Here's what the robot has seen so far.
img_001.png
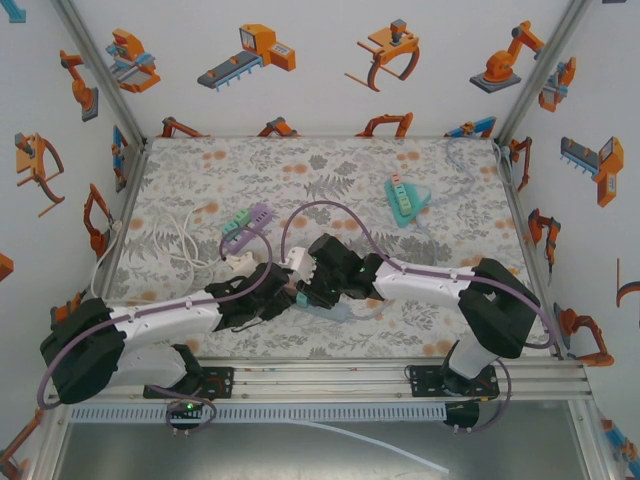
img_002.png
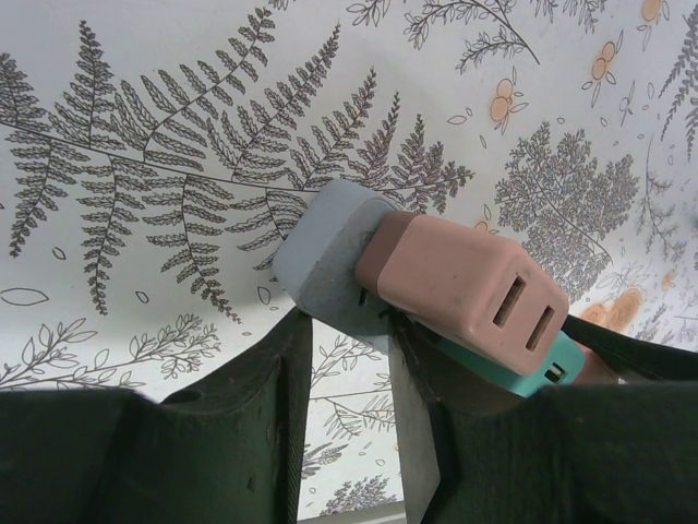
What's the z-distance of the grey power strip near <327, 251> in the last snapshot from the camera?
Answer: Around 4.9 inches.
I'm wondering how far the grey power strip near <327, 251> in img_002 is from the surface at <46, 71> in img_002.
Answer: Around 3.2 inches.
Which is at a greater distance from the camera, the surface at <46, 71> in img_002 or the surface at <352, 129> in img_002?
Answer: The surface at <352, 129> in img_002.
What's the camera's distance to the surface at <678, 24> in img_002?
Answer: Around 8.2 inches.
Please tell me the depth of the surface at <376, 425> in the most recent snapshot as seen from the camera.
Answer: Around 8.5 inches.
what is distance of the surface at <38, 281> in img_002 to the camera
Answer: Around 4.6 inches.
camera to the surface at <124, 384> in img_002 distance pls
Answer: Around 5.6 inches.
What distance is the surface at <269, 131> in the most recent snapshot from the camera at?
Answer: Around 5.2 inches.
